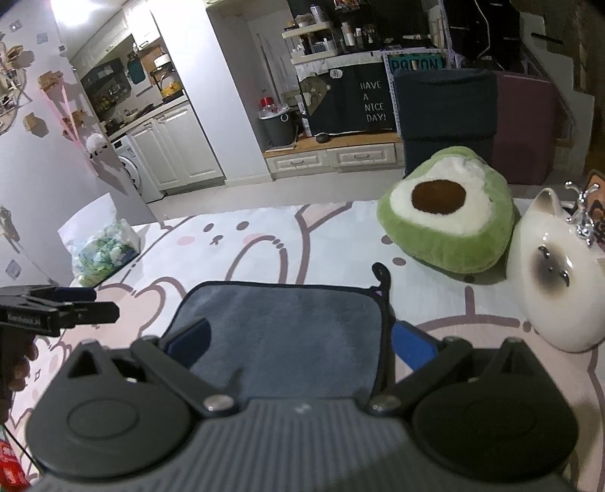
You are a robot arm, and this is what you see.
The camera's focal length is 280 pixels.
Q1. Let me know the depth of pixel 378,87.
A) 1.5 meters
B) 4.2 meters
C) 2.5 meters
D) 6.9 meters
A1. A

Q2. What is the Euclidean distance between pixel 533,173 and pixel 390,263?
A) 1.7 meters
B) 3.1 meters
A2. A

Q3. Relative to the camera, is pixel 370,121 farther off than pixel 150,173?
A) Yes
B) No
A3. B

